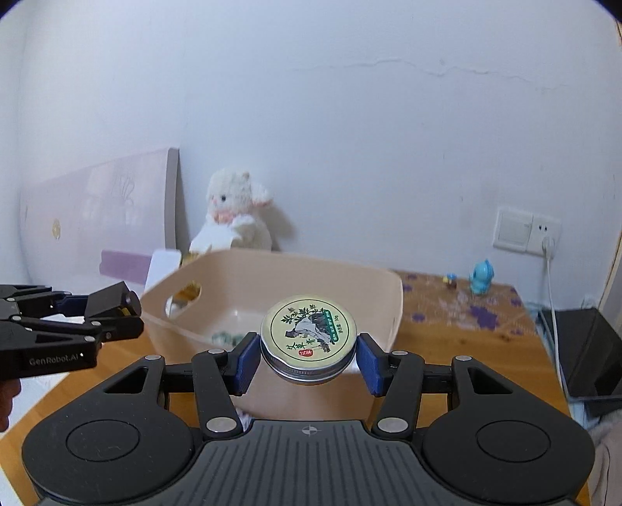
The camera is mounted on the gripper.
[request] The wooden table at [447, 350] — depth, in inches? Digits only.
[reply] 15.5
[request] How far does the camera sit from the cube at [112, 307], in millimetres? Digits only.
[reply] 182
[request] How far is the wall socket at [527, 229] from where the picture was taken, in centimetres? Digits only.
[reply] 50.0
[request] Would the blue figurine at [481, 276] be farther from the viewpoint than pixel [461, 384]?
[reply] Yes
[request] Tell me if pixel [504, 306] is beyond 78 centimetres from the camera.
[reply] No
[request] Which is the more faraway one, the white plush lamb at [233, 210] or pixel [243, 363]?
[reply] white plush lamb at [233, 210]
